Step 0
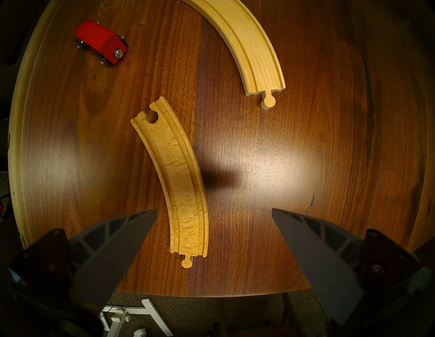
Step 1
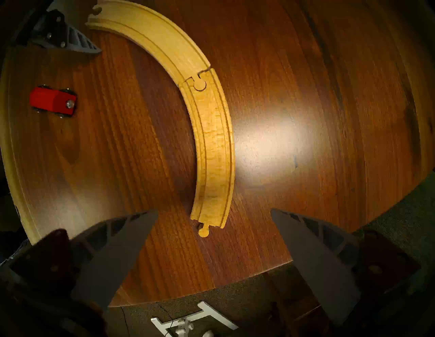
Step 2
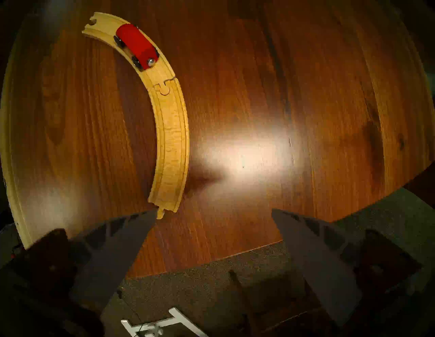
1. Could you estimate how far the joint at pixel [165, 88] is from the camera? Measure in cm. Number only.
19.6
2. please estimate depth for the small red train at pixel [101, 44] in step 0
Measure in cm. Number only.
11.6
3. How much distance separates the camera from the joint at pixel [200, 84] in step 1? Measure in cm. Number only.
15.9
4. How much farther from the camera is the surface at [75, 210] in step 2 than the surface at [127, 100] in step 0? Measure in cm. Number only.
4.8
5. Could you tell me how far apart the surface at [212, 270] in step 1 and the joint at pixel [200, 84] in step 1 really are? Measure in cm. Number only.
22.2
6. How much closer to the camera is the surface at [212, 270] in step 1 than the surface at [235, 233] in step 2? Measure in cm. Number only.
3.1
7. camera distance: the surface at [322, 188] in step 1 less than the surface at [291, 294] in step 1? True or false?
True
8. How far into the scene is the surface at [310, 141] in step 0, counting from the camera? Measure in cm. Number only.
17.6
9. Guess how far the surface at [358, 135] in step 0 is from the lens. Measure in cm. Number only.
17.9
